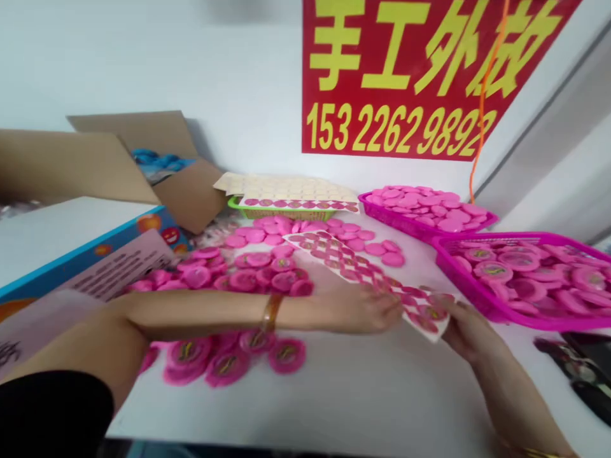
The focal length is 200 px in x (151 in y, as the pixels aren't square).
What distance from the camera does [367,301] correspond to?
0.754 ft

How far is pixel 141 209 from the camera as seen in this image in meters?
0.48

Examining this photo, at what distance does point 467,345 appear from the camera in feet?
0.84

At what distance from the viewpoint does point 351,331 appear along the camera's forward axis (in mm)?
228

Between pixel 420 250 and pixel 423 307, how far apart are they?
0.28 metres

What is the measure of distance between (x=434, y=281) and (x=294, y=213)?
0.44 meters

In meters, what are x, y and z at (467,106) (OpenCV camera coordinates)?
(0.466, -0.466, 0.549)

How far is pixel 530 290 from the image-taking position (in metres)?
0.34

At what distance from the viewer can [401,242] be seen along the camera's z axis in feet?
1.88

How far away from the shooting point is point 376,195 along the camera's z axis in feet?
2.10

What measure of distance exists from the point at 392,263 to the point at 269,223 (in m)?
0.37

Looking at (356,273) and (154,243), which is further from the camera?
(154,243)

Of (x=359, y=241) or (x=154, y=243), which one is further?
(x=359, y=241)

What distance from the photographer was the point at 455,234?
46.9 cm

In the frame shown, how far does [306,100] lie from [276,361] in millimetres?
811

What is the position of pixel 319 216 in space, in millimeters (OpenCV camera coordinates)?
(45, -54, 635)

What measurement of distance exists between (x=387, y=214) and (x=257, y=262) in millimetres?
425

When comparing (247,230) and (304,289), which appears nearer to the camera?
(304,289)

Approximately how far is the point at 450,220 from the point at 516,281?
207 millimetres

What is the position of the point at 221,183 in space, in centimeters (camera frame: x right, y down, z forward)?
(-27.0, -19.6, 66.1)

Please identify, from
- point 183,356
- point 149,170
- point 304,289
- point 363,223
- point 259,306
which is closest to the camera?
point 259,306

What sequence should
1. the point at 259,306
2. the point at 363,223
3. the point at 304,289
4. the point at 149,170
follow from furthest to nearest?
the point at 363,223
the point at 149,170
the point at 304,289
the point at 259,306

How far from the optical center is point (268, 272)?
445 mm
